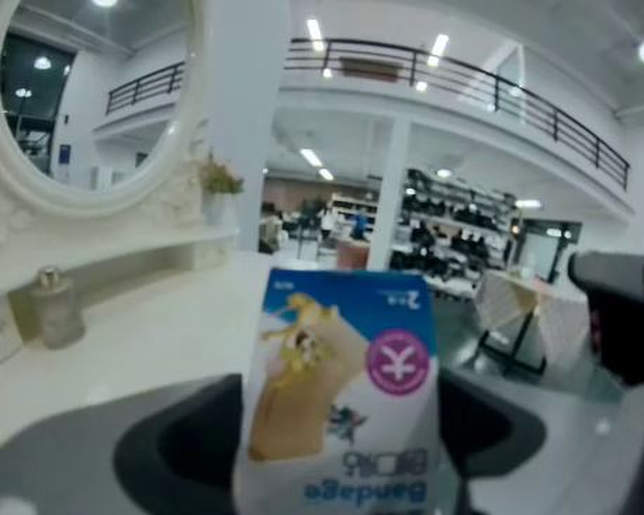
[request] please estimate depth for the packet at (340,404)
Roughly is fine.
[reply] 8 centimetres
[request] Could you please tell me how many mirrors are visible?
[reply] One
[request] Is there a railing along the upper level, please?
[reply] Yes, a dark one
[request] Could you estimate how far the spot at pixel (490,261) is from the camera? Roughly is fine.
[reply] 264 centimetres
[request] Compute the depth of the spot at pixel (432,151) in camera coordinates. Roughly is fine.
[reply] 329 centimetres
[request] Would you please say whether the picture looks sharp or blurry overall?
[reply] Somewhat blurry
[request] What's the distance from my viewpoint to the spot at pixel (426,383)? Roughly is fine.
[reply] 8 centimetres
